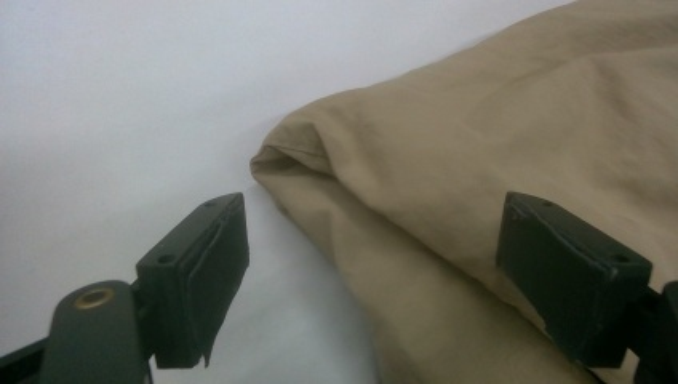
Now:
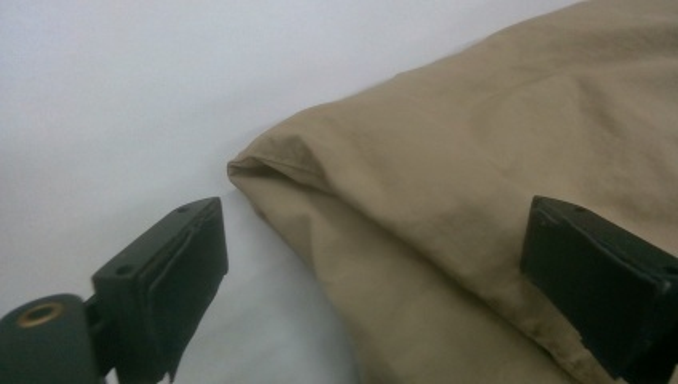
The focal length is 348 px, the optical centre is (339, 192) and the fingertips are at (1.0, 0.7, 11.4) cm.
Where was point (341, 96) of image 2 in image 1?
[350, 88]
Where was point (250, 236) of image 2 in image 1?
[271, 230]
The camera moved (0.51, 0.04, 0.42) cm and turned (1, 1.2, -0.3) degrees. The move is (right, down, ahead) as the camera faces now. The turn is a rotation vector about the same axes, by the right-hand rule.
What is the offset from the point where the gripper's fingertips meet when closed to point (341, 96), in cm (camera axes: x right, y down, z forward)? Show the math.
Match in image 1: (350, 88)
Lens distortion: small
With the camera's turn undone = (350, 88) rotated by (-1, -1.2, 0.3) degrees = (343, 95)
Shift in x = 343 - 341 = 2 px, too small to triangulate
Depth by eye ≈ 18.8 cm
Right of the camera = (x - centre x) × depth / focal length = (341 - 339) × 18.8 / 348 = 0.1 cm
Down from the camera = (y - centre y) × depth / focal length = (96 - 192) × 18.8 / 348 = -5.2 cm
From the fingertips = (right, down, depth) - fingertips = (0.1, -5.2, 18.8) - (1.0, 0.7, 11.4) = (-0.9, -5.9, 7.4) cm
Between the fingers? no
